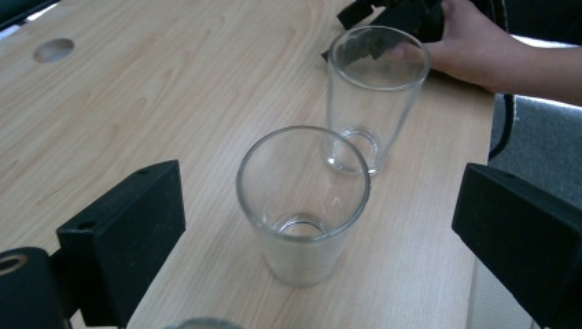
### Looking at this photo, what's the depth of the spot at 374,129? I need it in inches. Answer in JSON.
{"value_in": 8.0}

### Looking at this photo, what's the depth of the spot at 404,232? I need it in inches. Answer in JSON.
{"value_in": 9.3}

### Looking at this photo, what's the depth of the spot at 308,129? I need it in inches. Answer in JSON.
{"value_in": 6.1}

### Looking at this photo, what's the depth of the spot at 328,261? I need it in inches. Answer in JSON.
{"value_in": 6.6}

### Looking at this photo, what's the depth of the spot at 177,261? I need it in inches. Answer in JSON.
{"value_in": 9.0}

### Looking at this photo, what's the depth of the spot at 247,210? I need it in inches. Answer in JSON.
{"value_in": 5.2}

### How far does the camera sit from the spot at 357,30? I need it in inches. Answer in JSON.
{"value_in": 8.0}

